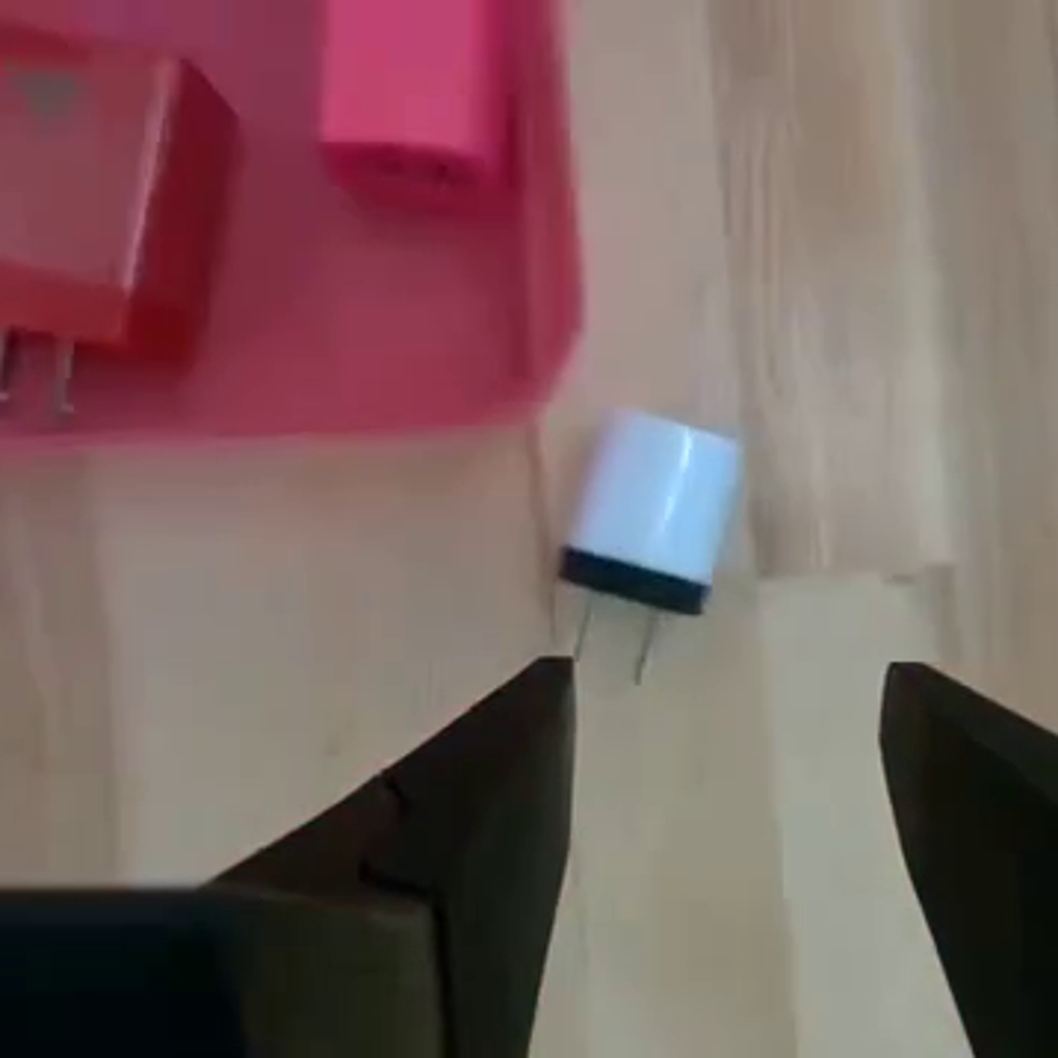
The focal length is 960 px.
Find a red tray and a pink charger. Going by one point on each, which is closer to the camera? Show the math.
Red tray: pixel (394, 323), depth ≈ 20.6 cm
Pink charger: pixel (415, 72), depth ≈ 17.4 cm
Depths: 17.4 < 20.6
Closer to the camera: pink charger
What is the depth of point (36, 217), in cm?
17.2
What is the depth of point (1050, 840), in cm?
6.9
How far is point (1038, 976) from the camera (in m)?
0.072
